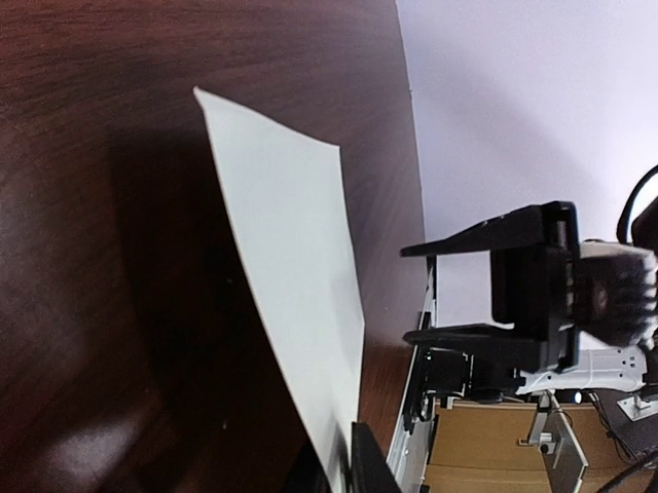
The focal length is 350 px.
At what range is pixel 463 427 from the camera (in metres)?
2.515

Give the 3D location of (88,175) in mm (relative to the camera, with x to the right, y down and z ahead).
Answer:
(-50, -16, 56)

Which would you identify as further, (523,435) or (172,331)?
(523,435)

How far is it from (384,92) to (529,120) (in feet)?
0.973

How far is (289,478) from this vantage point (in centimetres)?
6.4

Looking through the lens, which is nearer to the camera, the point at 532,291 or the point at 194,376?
the point at 194,376

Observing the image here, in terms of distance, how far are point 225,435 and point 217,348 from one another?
30 mm

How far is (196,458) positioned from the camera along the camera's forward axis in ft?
0.272

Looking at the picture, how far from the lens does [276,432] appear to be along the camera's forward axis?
124 millimetres

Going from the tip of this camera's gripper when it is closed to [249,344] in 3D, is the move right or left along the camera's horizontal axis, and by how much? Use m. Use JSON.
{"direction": "left", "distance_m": 0.031}

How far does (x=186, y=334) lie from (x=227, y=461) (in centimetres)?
4.8

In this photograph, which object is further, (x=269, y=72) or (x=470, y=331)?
(x=470, y=331)

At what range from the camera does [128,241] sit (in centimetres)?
6.7

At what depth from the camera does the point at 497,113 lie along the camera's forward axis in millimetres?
450

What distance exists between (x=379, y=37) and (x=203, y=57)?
0.833 feet

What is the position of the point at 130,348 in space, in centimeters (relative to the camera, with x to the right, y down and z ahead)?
(-4.7, 2.1, 6.6)

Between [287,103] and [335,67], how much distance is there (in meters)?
0.070

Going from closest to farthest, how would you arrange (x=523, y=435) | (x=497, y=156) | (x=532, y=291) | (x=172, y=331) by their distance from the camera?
(x=172, y=331) < (x=532, y=291) < (x=497, y=156) < (x=523, y=435)

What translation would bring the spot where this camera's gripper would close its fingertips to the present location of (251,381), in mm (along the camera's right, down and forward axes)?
(-31, -10, 17)

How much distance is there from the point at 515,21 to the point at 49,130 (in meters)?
0.542

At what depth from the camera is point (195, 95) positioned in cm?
8.2

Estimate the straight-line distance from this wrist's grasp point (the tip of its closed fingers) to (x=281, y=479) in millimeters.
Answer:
59

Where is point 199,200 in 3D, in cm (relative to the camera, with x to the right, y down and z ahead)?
(-3.8, -1.5, 8.8)

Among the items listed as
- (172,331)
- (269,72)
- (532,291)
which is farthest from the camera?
(532,291)

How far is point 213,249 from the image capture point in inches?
3.71

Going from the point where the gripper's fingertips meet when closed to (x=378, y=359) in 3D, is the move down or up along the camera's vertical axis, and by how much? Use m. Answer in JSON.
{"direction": "down", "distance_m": 0.031}

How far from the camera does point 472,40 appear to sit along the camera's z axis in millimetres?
405
